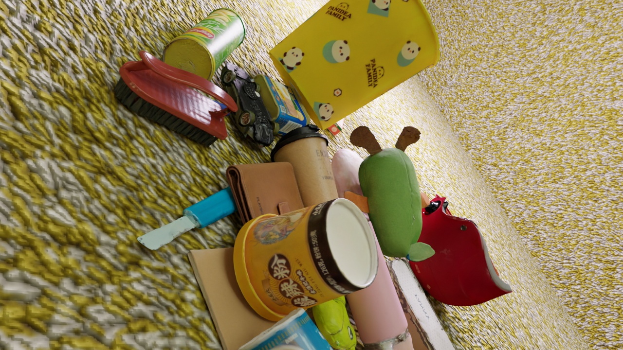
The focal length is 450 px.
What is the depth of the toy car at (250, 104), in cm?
70.2
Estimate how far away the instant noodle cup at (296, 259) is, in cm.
47.3
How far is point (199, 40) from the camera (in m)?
0.653
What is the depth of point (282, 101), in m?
0.741
